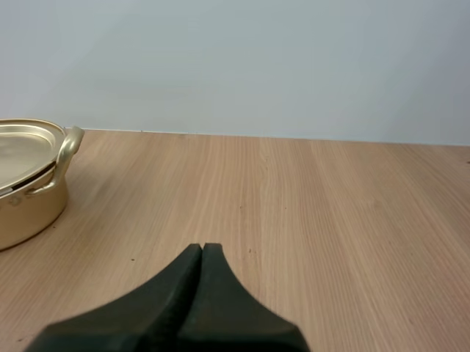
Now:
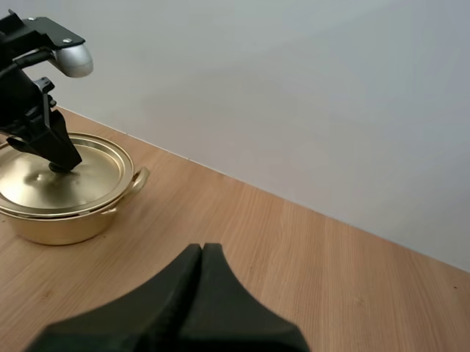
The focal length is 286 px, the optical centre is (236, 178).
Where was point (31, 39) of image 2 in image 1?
out of view
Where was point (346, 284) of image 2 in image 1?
[354, 191]
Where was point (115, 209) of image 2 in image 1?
[53, 183]
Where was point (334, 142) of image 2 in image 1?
[287, 48]
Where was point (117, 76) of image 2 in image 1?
[25, 60]
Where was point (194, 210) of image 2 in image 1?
[159, 173]
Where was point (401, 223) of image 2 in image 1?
[389, 117]
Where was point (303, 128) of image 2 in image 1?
[249, 44]
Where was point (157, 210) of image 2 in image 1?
[115, 185]
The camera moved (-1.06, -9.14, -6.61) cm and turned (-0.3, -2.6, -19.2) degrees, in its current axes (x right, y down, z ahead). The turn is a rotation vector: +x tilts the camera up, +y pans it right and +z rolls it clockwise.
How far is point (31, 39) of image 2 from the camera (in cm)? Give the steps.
Same point in image 1: out of view, so can't triangulate
Depth ≈ 24.3 cm
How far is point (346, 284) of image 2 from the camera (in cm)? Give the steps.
Same point in image 1: (354, 191)
Lens distortion: small
With the camera's turn undone = (354, 191) rotated by (0.3, 2.6, 19.2) degrees = (358, 231)
Parallax in y = 231 − 284 = -53 px
Pixels from centre = 231 − 178 = 53 px
Depth = (focal length × move down − pixels from centre × move ahead) ÷ parallax = (286 × (-9.14) − 53 × (-6.61)) ÷ (-53) = (-2614.04 − (-350.33)) ÷ (-53) = -2263.71 ÷ (-53) = 42.7 cm
